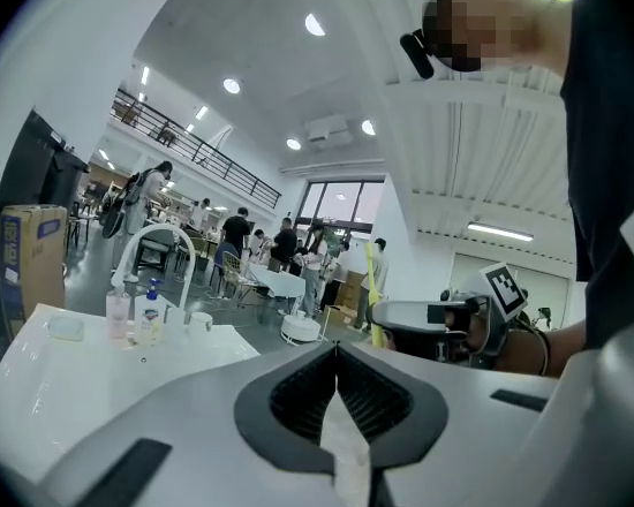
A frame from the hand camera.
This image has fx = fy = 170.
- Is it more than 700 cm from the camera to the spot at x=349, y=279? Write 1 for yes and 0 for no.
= 0
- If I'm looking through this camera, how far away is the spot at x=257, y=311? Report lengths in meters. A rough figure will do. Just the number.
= 2.46
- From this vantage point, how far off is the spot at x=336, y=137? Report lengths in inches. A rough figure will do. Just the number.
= 199
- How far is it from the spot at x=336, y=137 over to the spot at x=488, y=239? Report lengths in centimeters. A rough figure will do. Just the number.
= 525
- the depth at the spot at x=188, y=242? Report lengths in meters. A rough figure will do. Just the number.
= 0.44
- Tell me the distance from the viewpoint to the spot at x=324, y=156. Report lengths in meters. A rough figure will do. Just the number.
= 5.94
